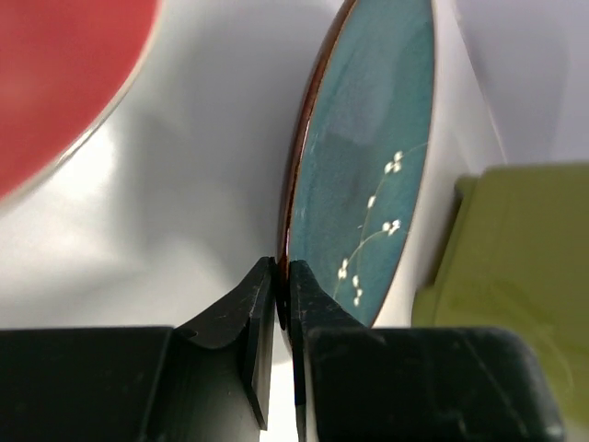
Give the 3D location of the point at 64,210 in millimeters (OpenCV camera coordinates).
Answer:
(-78, -5, 120)

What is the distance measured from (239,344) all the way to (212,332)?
11mm

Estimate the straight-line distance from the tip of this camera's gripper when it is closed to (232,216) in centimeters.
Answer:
4.0

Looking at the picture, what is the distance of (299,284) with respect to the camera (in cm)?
11.0

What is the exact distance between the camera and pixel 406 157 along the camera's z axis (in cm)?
24.0

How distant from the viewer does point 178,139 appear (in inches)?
5.86

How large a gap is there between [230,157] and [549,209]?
0.951ft

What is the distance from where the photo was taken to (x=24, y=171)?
0.304 feet

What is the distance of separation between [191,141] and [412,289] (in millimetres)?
263

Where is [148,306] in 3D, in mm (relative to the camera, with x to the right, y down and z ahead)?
(-60, 32, 145)

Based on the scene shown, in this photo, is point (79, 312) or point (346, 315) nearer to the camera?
point (346, 315)

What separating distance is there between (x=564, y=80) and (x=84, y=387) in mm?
538

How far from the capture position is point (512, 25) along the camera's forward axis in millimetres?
370

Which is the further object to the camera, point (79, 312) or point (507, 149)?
point (507, 149)

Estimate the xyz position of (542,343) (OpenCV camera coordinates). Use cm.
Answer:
(18.7, 8.9, 27.1)

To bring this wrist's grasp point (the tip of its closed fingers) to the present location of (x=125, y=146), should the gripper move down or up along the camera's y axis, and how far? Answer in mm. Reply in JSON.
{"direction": "up", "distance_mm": 46}

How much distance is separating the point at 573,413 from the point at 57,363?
1.137ft

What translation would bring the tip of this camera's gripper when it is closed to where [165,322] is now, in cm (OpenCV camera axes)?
(-5.0, 2.4, 0.2)

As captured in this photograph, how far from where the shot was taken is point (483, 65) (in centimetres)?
42.5

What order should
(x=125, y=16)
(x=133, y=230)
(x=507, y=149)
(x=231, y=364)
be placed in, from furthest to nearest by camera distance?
(x=507, y=149)
(x=133, y=230)
(x=125, y=16)
(x=231, y=364)

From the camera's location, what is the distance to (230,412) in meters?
0.063

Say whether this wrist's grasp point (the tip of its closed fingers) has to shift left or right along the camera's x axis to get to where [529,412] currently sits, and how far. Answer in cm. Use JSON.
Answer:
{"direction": "right", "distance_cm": 2.5}

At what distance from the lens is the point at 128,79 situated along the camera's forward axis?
0.350 feet

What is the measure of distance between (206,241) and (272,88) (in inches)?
3.38

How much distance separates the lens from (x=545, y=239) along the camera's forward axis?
0.300 m

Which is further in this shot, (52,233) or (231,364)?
(52,233)

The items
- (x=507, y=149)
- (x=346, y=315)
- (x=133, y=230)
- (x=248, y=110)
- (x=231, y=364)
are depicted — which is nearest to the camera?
(x=231, y=364)
